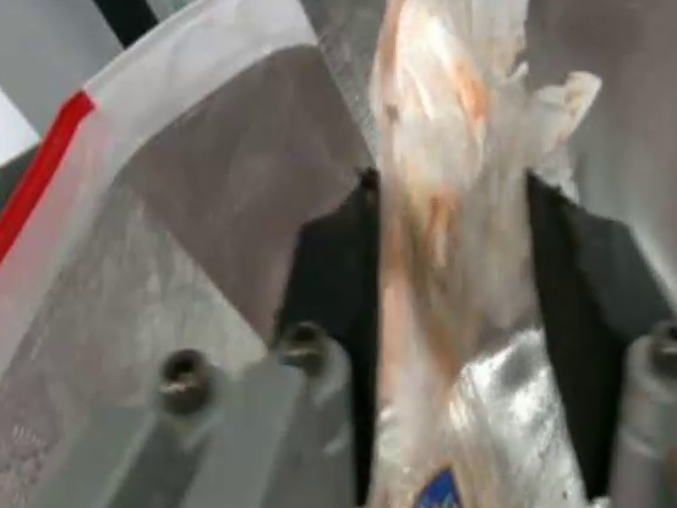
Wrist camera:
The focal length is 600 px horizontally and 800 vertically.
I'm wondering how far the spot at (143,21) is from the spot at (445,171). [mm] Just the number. 792
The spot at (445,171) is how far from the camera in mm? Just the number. 116
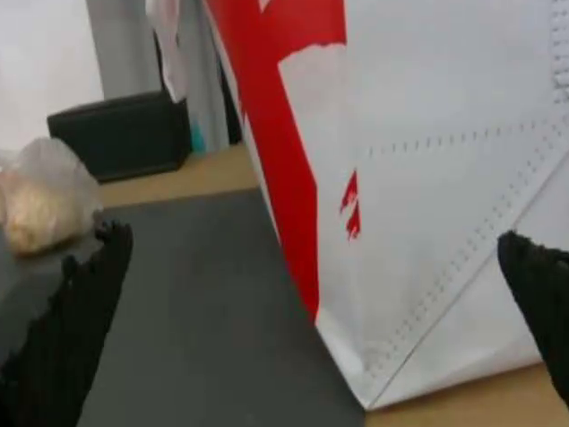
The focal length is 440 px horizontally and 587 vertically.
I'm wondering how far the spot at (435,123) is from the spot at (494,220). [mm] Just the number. 43
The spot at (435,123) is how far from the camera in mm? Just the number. 190
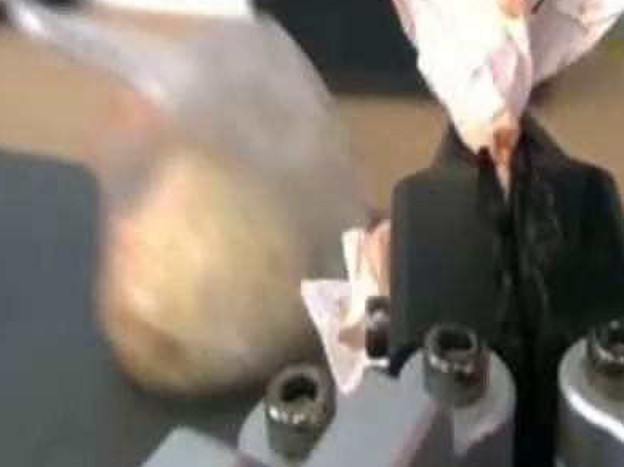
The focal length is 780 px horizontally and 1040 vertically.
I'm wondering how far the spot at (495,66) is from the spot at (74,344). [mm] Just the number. 199
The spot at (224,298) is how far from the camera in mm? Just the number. 256
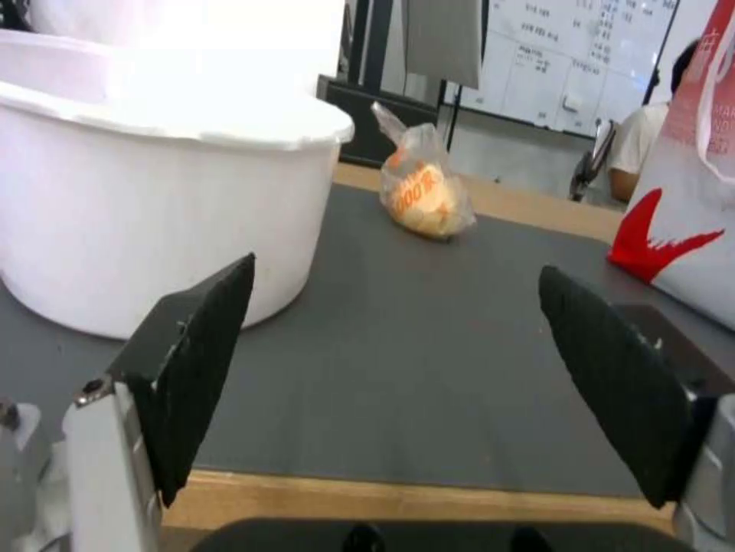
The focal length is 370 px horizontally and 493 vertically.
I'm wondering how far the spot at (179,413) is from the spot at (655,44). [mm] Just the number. 3692
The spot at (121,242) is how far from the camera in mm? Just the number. 164
